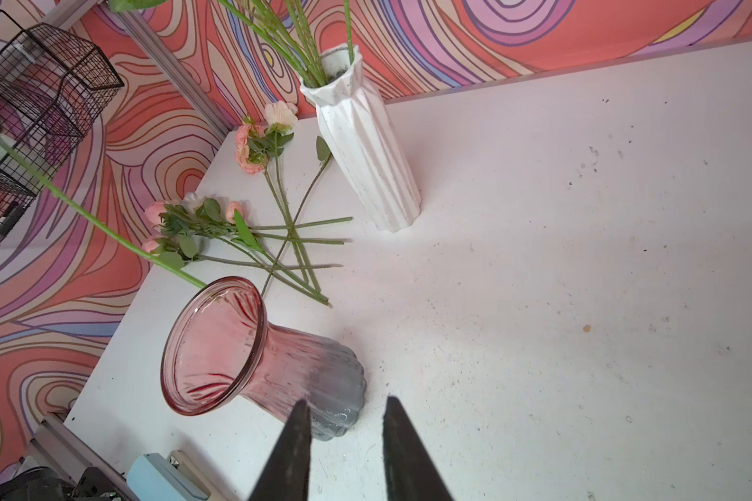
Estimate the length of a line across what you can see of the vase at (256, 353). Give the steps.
Actual size ≈ 20.7 cm
Endpoints: (168, 338), (363, 373)
Size in the image = √((363 − 168)² + (373 − 338)²) = 198 px
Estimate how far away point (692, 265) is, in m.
0.312
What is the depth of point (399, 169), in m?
0.403
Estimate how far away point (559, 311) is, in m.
0.341
